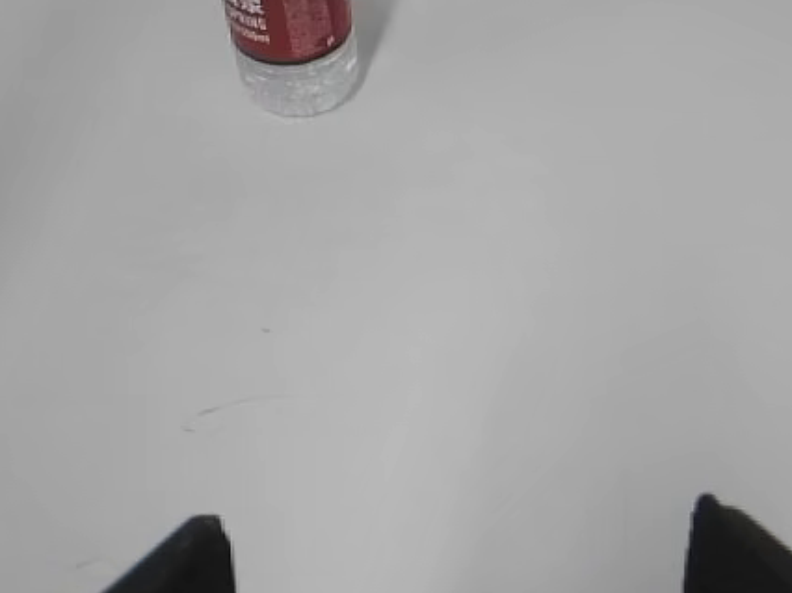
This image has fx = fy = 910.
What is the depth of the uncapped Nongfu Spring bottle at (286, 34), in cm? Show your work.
Physical size ~ 6.0 cm
Opposite edges: (231, 43), (354, 25)
Size in the image = sqrt((354 - 231)**2 + (43 - 25)**2) = 124 px
Depth = focal length * physical size / size in the image = 910 * 6.0 / 124 = 44.0 cm
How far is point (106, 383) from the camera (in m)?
0.39
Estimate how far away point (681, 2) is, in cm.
52.1
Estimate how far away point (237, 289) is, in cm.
41.4
